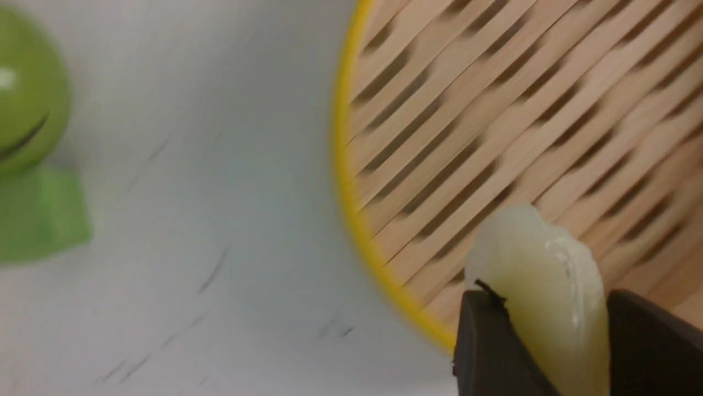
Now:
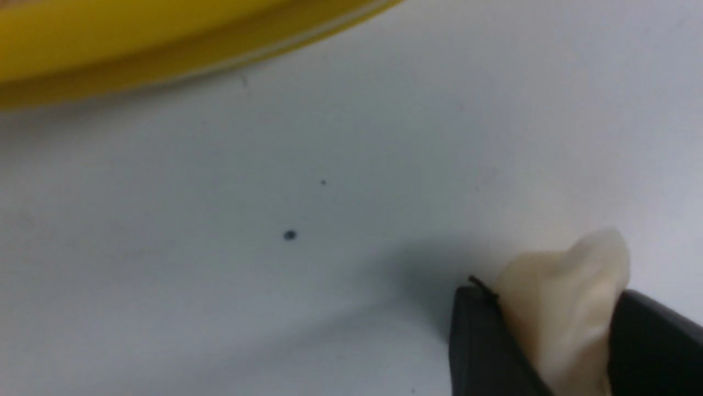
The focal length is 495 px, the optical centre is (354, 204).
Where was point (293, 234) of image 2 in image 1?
out of view
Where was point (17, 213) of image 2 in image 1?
out of view
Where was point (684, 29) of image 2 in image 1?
out of view
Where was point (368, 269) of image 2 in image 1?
out of view
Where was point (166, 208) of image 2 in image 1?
out of view
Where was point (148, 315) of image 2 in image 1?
out of view
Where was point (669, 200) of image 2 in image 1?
out of view
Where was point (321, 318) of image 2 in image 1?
out of view
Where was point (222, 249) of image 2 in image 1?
out of view
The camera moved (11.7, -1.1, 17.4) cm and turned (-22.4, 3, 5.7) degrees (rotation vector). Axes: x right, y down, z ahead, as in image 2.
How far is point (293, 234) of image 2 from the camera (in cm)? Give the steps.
Same point in image 1: out of view, so can't triangulate
Depth by eye ~ 11.2 cm
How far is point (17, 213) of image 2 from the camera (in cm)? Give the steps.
Same point in image 1: out of view, so can't triangulate
Depth by eye ~ 10.6 cm
